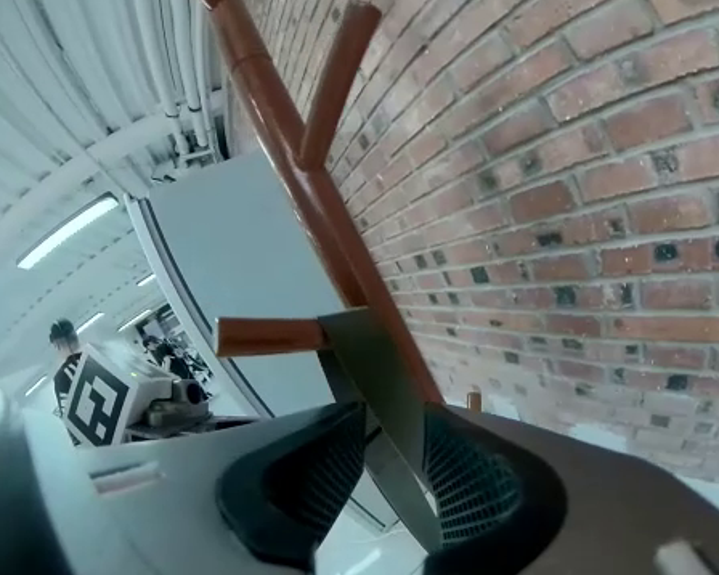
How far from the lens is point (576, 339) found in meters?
0.337

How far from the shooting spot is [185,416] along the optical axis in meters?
0.165

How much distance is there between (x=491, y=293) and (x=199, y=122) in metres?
2.219

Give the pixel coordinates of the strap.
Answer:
(377,384)

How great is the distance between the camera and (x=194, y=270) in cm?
59.6

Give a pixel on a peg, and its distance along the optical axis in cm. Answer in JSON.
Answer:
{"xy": [267, 334], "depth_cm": 11.3}

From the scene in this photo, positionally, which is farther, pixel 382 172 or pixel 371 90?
pixel 382 172

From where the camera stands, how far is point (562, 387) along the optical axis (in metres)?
0.407

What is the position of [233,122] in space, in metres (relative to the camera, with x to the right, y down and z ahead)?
(-1.010, -1.261, 1.602)

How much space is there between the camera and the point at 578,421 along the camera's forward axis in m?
0.397

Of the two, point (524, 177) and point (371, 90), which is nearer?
point (524, 177)

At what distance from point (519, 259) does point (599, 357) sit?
247 mm

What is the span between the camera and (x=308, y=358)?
27.62 inches

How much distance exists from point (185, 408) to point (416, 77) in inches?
22.35

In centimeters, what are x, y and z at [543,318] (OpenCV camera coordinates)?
(35.7, 6.1, 38.8)

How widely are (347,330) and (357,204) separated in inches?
27.10

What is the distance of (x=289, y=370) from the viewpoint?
675 millimetres

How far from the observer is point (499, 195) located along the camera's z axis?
1.158ft

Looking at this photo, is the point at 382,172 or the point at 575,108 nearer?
the point at 575,108
